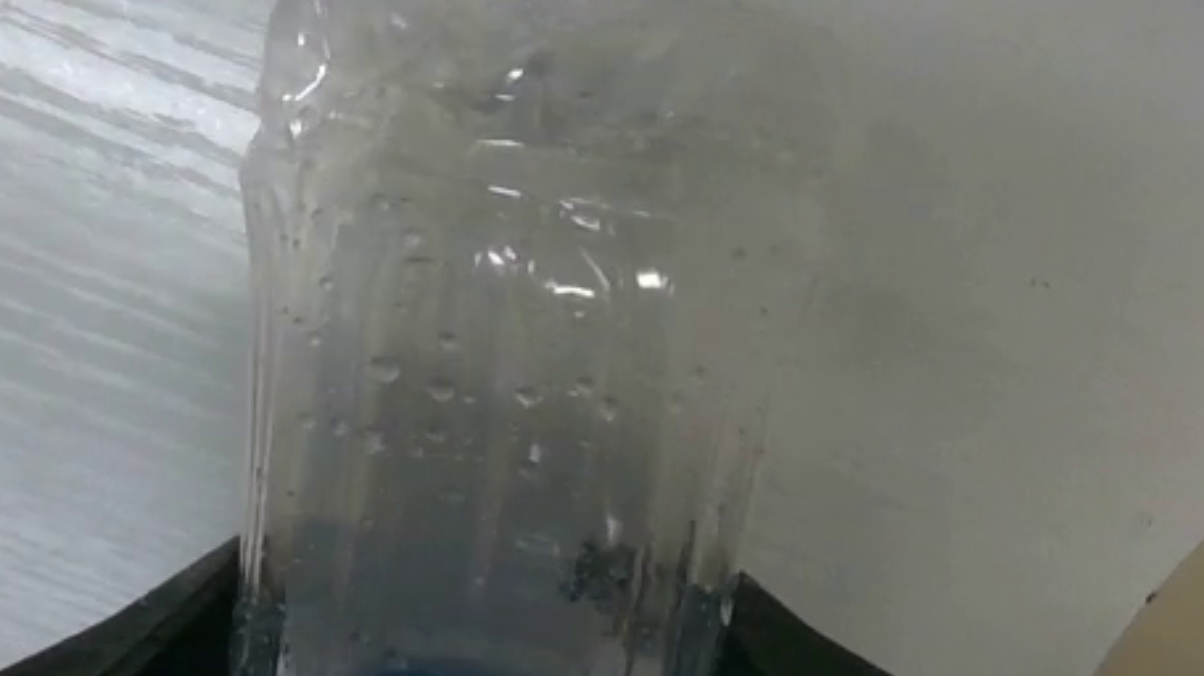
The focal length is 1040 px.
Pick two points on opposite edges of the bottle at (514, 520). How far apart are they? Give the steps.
True size ≈ 7.2 cm
Endpoints: (249, 492), (737, 544)
Apparent size = √((737 - 249)² + (544 - 492)²) = 491 px
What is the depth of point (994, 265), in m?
0.151
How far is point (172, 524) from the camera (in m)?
0.155
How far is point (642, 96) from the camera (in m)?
0.137
